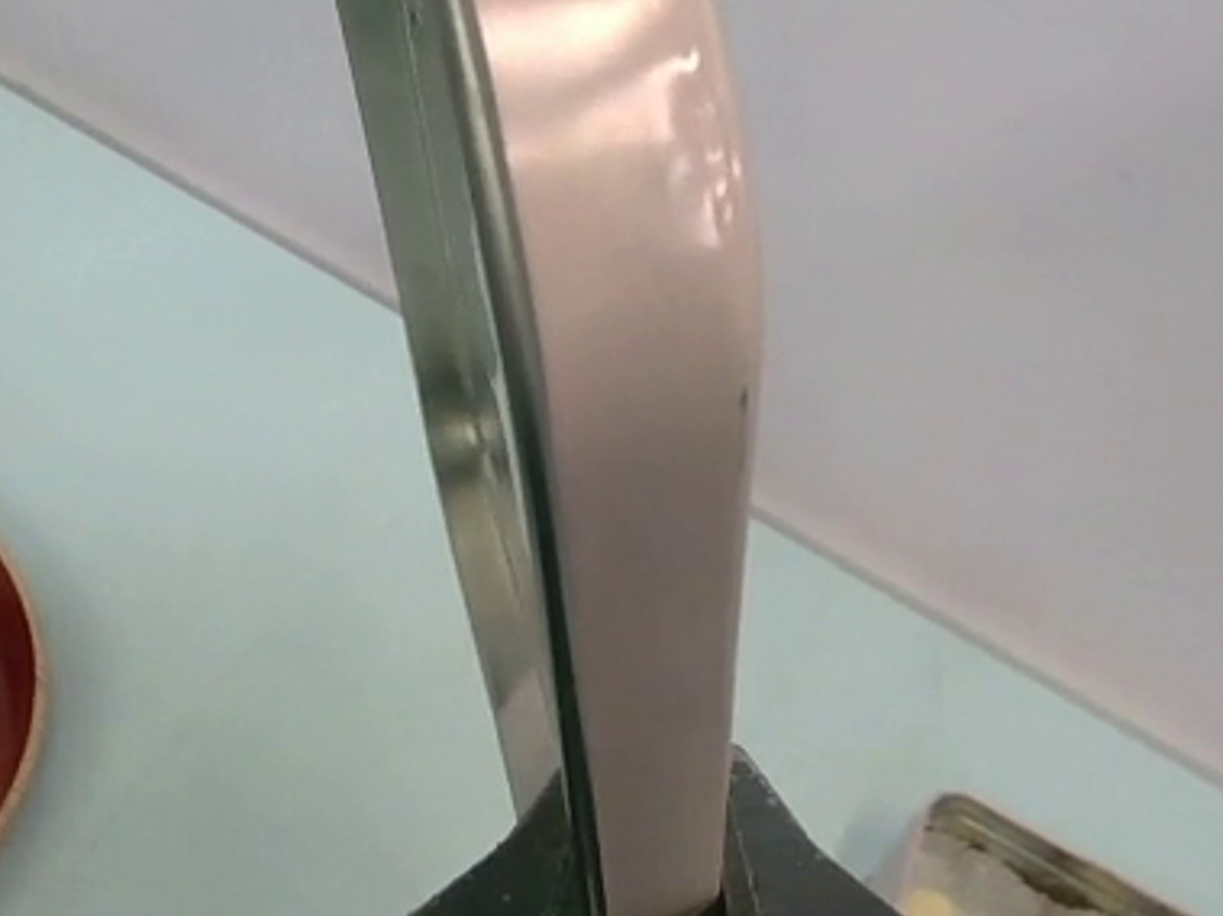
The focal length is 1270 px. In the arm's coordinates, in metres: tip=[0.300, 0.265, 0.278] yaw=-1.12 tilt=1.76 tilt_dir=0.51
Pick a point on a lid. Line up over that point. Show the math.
Lid: at (534, 46)
Going straight down, the gripper lands: below the image
Error right in the image: about -0.031 m
Error up in the image: about -0.034 m (as if seen from straight overhead; perspective puts the point's pixel above the landing spot)
Image right, in the arm's axes = (cos(yaw), sin(yaw)) = (cos(-1.12), sin(-1.12)) = (0.436, -0.900)
Image up, in the arm's axes = (-sin(yaw), cos(yaw)) = (0.900, 0.436)
Move = error right * image right + error up * image up = -0.031 * (0.436, -0.900) + (-0.034) * (0.900, 0.436) = (-0.044, 0.013) m
Goal = tip + move = (0.300, 0.265) + (-0.044, 0.013) = (0.256, 0.278) m
Distance to move = sqrt((-0.044)^2 + 0.013^2) = 0.046 m
Lined up before the move (within 0.02 m)? 0.046 >= 0.02, so no
